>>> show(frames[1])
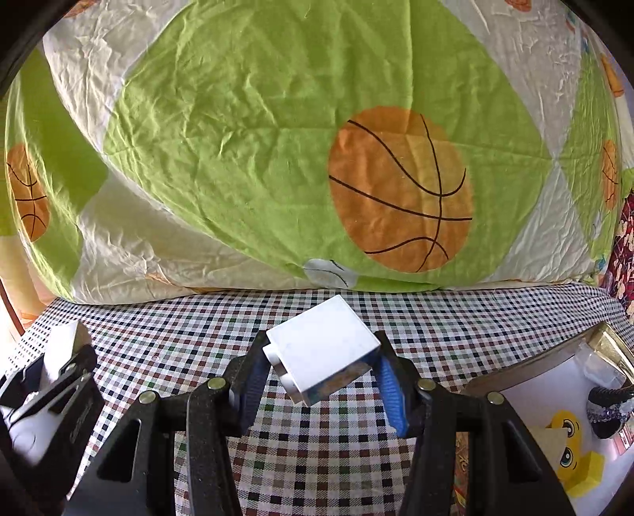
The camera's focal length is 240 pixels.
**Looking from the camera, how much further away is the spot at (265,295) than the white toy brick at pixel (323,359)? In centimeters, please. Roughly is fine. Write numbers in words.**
twenty centimetres

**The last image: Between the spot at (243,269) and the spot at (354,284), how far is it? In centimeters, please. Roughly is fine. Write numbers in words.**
thirteen centimetres

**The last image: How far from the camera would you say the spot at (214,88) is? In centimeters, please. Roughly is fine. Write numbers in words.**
fourteen centimetres

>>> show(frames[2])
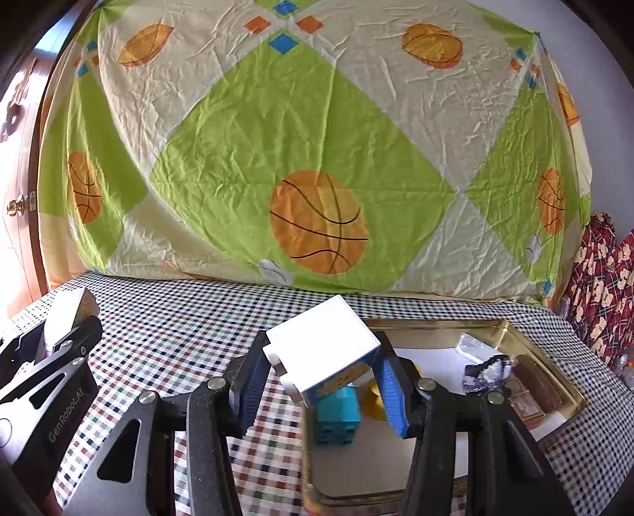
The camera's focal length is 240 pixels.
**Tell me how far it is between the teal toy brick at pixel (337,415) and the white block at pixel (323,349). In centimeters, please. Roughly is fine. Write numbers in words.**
ten centimetres

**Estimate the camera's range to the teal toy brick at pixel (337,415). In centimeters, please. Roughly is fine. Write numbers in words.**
fifteen centimetres

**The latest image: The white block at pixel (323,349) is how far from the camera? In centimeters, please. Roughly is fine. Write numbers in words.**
nine centimetres

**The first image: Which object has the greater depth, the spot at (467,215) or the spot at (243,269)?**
the spot at (243,269)

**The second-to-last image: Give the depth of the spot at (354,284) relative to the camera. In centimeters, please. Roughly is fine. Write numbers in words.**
twenty-eight centimetres

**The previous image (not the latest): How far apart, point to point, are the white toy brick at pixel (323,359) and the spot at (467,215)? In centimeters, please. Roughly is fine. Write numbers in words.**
twenty-two centimetres

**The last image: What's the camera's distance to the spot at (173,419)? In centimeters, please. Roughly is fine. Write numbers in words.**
six centimetres

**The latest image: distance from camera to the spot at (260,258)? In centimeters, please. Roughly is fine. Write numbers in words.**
thirty-nine centimetres

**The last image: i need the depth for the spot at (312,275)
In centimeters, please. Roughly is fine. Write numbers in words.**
forty centimetres

